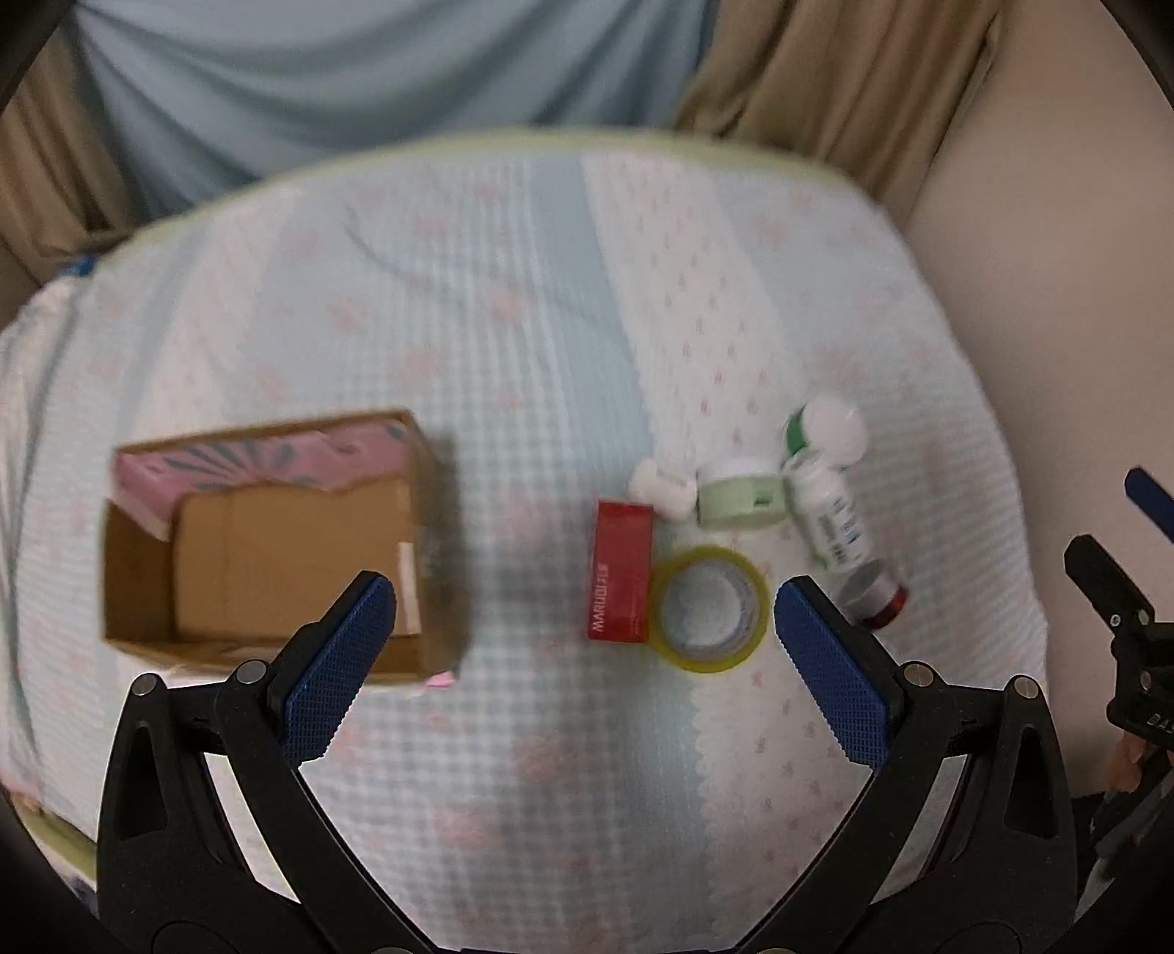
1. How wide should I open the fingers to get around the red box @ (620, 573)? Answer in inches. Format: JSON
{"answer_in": 1.7}
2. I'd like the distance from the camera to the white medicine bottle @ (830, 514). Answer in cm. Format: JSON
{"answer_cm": 33.7}
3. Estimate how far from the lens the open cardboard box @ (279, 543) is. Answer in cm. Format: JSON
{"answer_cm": 31.3}
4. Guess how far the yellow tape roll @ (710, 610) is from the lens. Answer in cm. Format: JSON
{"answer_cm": 33.6}
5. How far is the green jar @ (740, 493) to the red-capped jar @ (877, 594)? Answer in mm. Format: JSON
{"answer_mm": 146}
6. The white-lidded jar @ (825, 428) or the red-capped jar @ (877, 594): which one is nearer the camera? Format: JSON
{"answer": "red-capped jar"}
